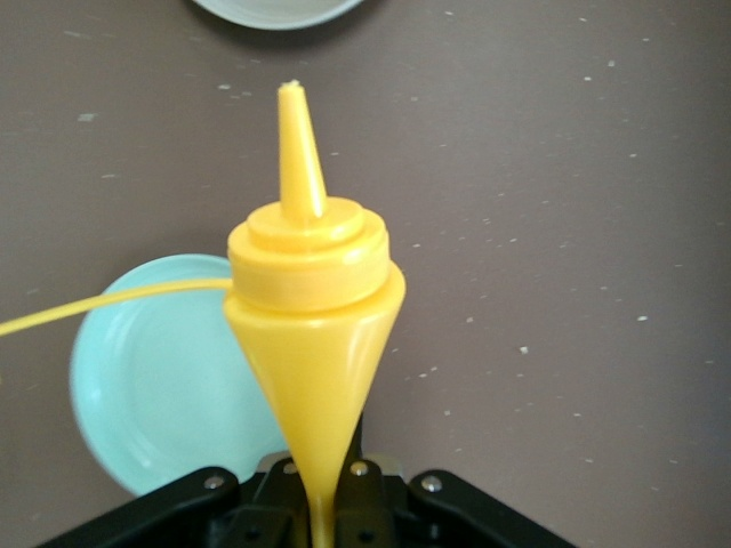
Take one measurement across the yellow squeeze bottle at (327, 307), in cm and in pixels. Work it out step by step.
Actual span ≈ 4.3 cm
Endpoints: (239, 341), (403, 279)
Apparent span = √((403 − 239)² + (341 − 279)²) = 175 px
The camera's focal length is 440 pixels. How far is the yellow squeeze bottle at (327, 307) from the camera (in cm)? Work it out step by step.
Distance from the camera = focal length × actual span / apparent span = 440 × 4.3 / 175 = 10.8 cm
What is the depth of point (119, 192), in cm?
35.5
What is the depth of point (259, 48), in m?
0.339
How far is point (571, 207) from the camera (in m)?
0.322
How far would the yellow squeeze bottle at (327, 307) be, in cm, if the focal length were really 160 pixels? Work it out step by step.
Distance from the camera = focal length × actual span / apparent span = 160 × 4.3 / 175 = 3.9 cm
